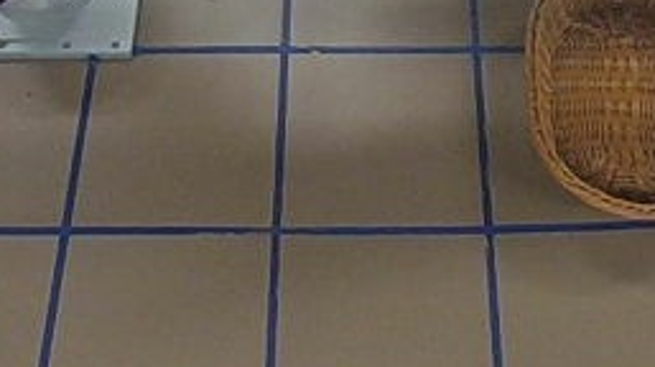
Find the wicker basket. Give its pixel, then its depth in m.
(635, 85), 1.132 m
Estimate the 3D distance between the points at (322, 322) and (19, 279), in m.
0.339
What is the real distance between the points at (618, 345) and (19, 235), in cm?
67.2
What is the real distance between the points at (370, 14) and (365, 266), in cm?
34.0
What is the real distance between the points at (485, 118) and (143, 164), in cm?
41.0
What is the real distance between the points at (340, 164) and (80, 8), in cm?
39.5
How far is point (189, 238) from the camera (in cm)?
106.0
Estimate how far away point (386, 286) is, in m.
1.031
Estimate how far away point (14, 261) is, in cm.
104.9
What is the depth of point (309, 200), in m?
1.083
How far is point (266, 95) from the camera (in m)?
1.149
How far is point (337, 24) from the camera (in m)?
1.199
